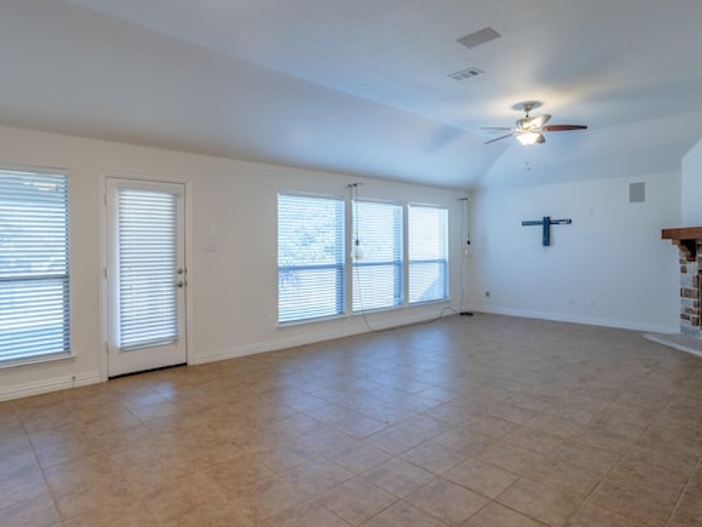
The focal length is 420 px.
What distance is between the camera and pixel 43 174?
157 inches

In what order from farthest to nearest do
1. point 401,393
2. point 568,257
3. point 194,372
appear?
point 568,257, point 194,372, point 401,393

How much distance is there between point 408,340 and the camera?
6.14 metres

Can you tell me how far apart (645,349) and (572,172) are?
3045 millimetres

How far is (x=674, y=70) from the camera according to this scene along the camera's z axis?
3789mm

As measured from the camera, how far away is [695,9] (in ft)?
9.06

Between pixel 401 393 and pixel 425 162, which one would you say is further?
pixel 425 162

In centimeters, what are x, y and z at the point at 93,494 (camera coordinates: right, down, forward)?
(-144, 129, 241)

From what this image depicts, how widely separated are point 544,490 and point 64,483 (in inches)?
109

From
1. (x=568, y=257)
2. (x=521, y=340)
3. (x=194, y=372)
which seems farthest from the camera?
(x=568, y=257)

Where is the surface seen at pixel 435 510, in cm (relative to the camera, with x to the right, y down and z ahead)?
(44, 128, 223)

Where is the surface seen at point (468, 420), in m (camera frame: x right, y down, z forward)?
(0.93, 1.23, 3.34)

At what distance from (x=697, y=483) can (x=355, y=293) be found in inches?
183

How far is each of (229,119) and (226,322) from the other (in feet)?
7.88

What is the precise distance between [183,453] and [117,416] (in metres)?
1.00

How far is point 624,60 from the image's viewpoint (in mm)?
3548

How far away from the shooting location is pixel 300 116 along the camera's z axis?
4.66 metres

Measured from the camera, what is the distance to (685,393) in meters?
3.86

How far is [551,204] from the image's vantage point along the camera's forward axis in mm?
7480

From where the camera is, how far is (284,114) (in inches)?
180

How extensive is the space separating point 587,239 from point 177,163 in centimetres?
641

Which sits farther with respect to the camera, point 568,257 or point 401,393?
point 568,257

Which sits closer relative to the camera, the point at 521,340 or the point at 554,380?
the point at 554,380
